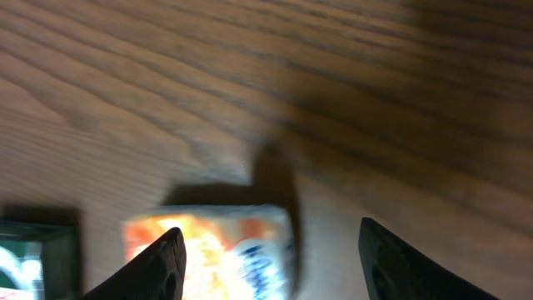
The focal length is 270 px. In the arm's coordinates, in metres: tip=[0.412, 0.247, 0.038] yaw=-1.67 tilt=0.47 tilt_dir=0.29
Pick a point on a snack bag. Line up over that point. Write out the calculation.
Snack bag: at (237, 237)
Spot straight below the gripper: (276, 225)
Offset right in the picture ≈ -0.017 m
Offset up in the picture ≈ -0.006 m
Picture right, in the arm's axes = (cos(yaw), sin(yaw)) = (cos(-1.67), sin(-1.67)) = (-0.099, -0.995)
Picture up, in the arm's axes = (-sin(yaw), cos(yaw)) = (0.995, -0.099)
Move = offset right × picture right + offset up × picture up = -0.017 × (-0.099, -0.995) + (-0.006) × (0.995, -0.099) = (-0.004, 0.018) m
New position = tip + move = (0.412, 0.247) + (-0.004, 0.018) = (0.408, 0.265) m
Distance to move = √((-0.004)² + 0.018²) = 0.018 m
Lined up before the move (within 0.02 m)? 0.018 < 0.02, so yes
